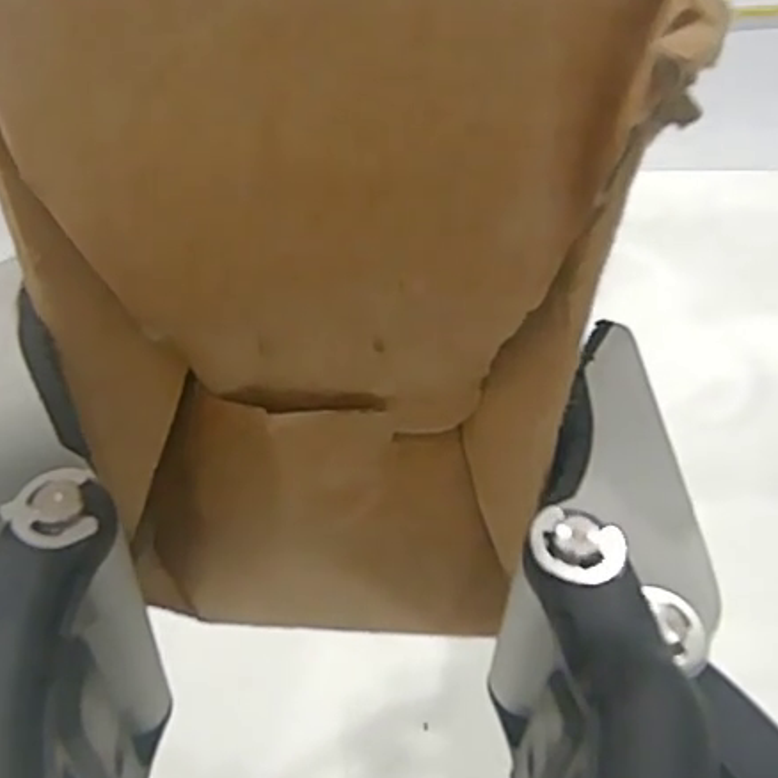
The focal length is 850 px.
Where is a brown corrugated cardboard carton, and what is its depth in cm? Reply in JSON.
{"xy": [313, 123], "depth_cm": 8.2}
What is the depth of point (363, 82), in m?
0.079
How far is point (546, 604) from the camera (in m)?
0.083
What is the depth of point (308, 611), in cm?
12.1
